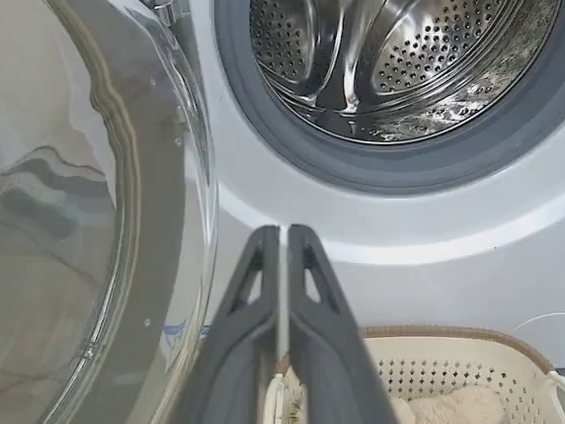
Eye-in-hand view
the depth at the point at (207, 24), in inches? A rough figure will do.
16 inches.
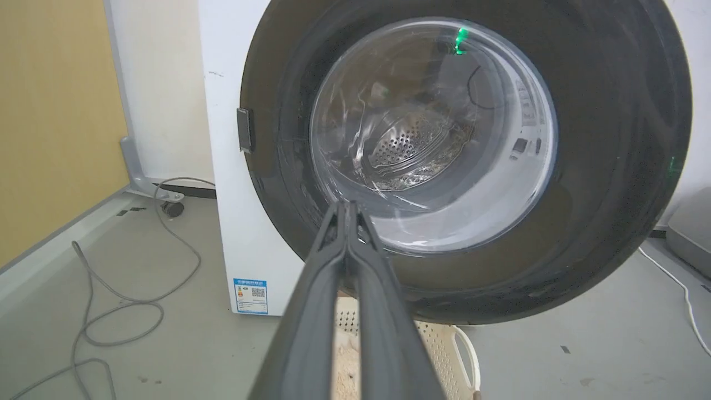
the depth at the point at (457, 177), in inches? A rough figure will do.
20 inches.
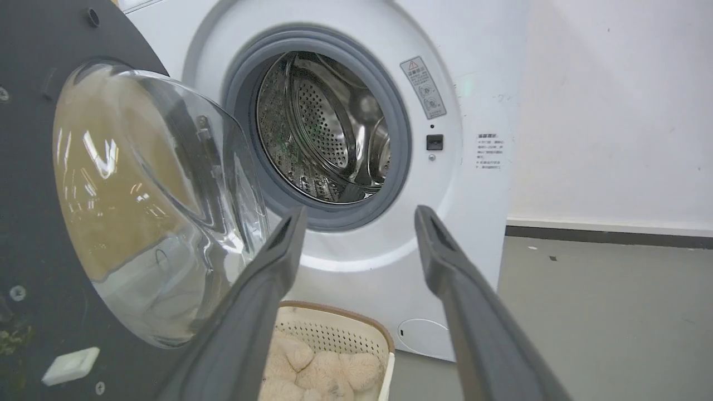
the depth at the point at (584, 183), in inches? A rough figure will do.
31 inches.
